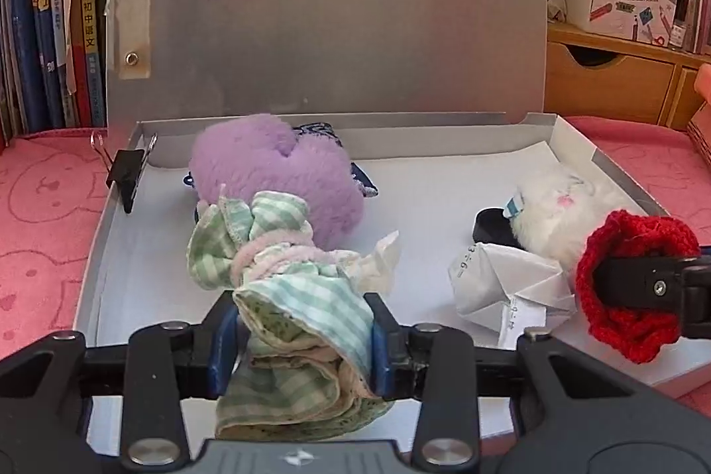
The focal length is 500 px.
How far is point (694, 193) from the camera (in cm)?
32.2
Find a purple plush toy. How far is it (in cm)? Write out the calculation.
Position in the image: (244, 156)
Edges: (196, 141), (362, 207)
Span in pixels = sqrt((362 - 196)^2 + (207 - 141)^2) = 179 px
True span: about 8.4 cm
Distance = focal length * true span / span in pixels = 500 * 8.4 / 179 = 23.5 cm
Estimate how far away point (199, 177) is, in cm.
22.3
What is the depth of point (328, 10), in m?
0.321
